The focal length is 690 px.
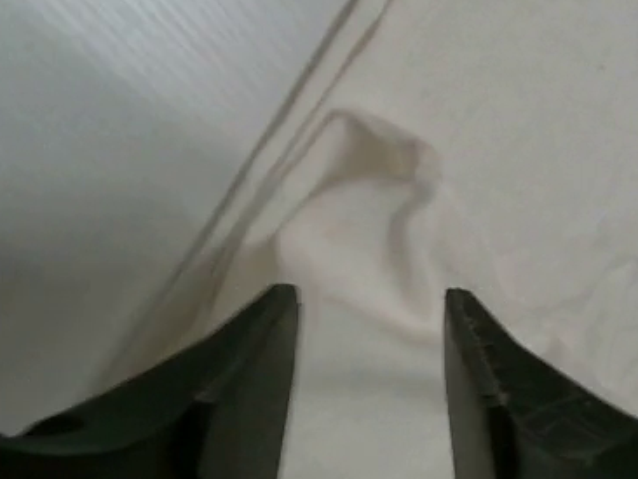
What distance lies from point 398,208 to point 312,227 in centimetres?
3.4

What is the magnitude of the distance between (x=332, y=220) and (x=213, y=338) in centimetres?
9.8

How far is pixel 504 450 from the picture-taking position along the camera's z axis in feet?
0.203

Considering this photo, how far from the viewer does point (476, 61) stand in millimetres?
220

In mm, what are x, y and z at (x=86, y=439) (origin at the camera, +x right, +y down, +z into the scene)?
(-23, 20, 71)

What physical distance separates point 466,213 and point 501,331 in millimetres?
137

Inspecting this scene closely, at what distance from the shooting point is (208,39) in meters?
0.163

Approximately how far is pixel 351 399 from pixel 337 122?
0.100 m

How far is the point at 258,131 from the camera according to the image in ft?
0.591

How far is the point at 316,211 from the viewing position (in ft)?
0.659

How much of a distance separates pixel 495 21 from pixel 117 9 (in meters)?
0.125

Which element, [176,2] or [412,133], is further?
[412,133]

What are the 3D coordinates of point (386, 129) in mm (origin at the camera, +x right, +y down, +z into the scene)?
(21, -33, 206)

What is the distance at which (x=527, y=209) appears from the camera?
26.6 cm

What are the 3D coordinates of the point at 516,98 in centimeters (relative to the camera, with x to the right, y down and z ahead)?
(7.1, -5.1, 23.9)

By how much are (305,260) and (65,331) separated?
0.225ft

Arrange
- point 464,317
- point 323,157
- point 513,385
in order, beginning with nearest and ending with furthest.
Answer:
point 513,385 < point 464,317 < point 323,157

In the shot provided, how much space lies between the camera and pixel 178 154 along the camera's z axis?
0.555 feet

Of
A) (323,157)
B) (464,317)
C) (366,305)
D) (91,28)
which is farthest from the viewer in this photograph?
(366,305)

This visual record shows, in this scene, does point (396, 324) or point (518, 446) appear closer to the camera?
point (518, 446)

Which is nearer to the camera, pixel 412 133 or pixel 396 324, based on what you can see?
pixel 412 133

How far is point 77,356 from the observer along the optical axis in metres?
0.173

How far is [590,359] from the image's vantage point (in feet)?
1.138
